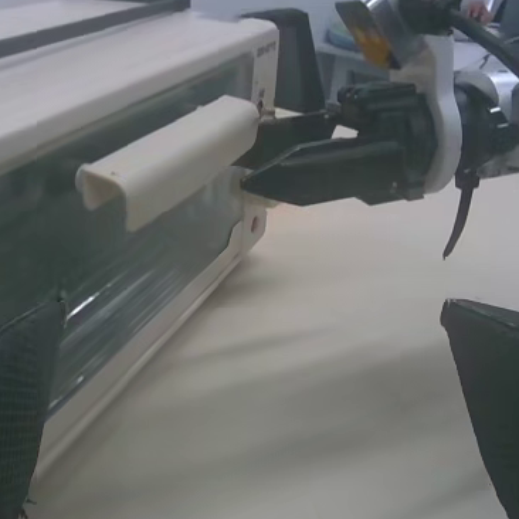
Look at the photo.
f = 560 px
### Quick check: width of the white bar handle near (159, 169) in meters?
Around 0.030 m, I'd say.

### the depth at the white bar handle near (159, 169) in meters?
The white bar handle near (159, 169) sits about 0.215 m away.

